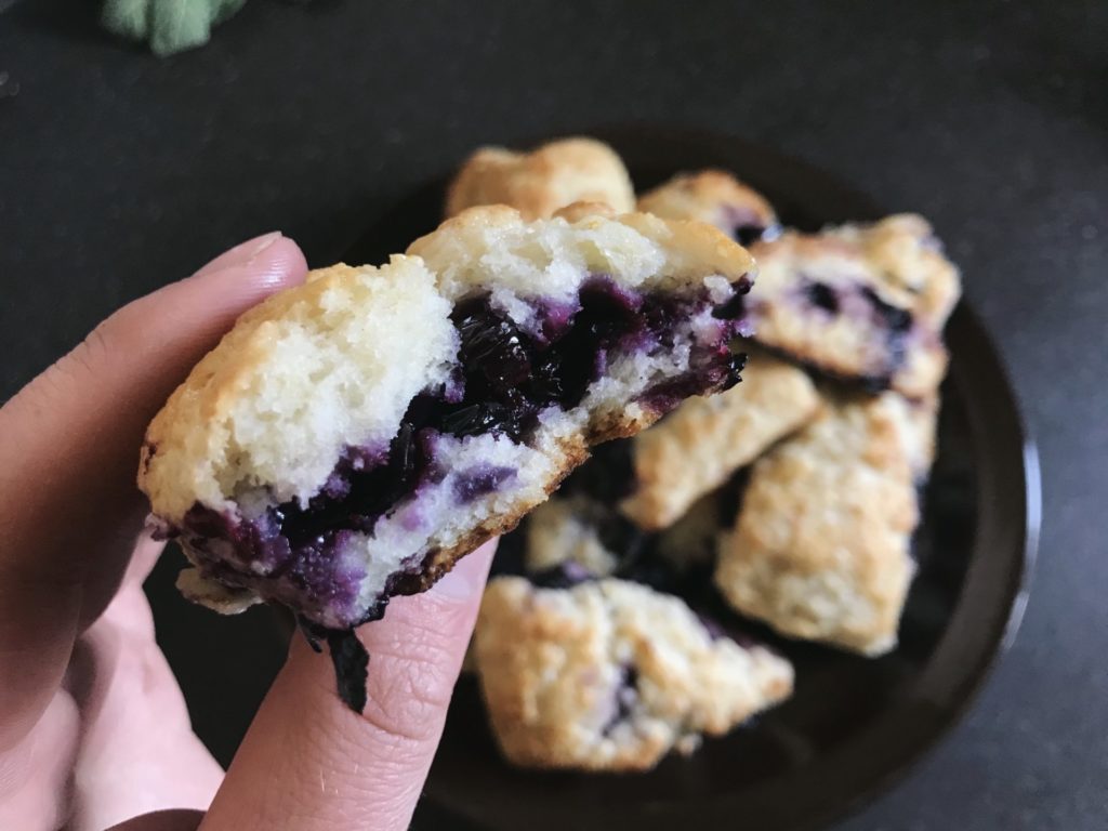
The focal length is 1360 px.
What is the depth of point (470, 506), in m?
0.16
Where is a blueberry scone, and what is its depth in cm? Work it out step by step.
Pixel: (431, 401)
Edges: (170, 529), (741, 250)
Apparent size = √((741 − 170)² + (529 − 250)²) = 636 px
True size ≈ 7.2 cm
Depth = focal length × true size / apparent size = 1360 × 7.2 / 636 = 15.4 cm
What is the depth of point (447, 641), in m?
0.19
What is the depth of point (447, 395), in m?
0.15
